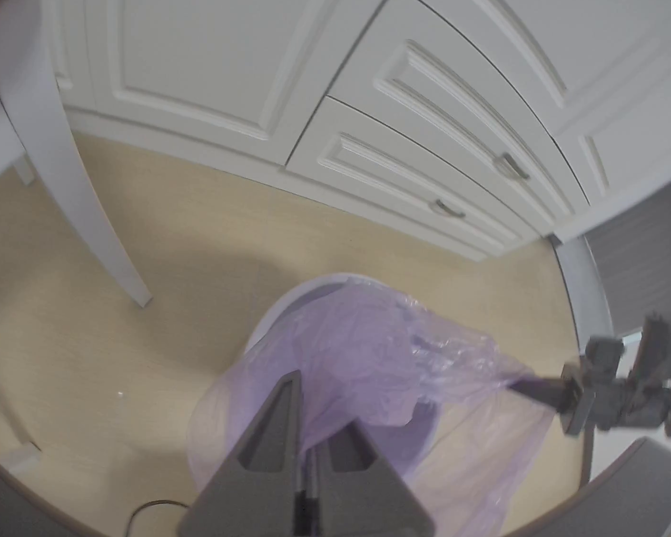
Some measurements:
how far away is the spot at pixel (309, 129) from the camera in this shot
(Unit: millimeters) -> Depth: 383 millimeters.
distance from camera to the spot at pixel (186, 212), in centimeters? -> Roughly 41.7 centimeters.
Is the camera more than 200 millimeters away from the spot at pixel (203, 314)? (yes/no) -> yes
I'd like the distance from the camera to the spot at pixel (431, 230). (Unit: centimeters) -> Roughly 69.1 centimeters from the viewpoint.
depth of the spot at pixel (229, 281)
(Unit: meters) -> About 0.422 meters from the camera.
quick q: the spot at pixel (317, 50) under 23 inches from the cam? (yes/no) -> yes
